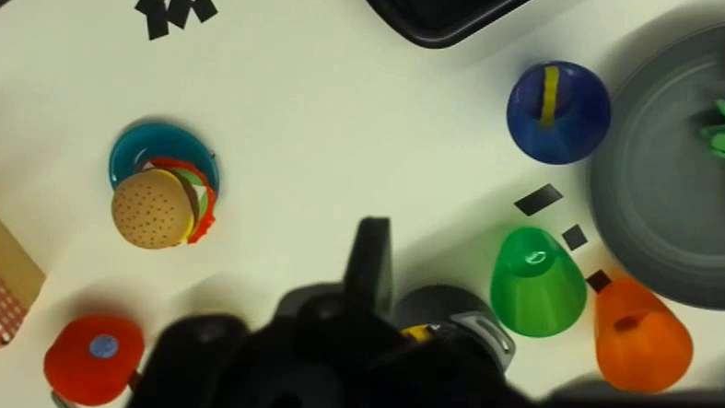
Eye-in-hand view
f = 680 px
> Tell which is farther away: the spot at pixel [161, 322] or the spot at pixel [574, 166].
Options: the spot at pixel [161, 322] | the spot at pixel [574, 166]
the spot at pixel [161, 322]
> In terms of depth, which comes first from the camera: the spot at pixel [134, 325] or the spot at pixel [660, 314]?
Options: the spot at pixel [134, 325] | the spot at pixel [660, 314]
the spot at pixel [660, 314]
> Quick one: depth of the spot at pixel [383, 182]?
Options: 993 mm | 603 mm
603 mm
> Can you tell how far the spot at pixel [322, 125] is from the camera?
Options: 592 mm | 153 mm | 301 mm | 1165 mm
592 mm
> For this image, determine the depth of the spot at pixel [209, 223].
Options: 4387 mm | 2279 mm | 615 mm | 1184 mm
615 mm
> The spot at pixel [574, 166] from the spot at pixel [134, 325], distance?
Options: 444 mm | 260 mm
444 mm
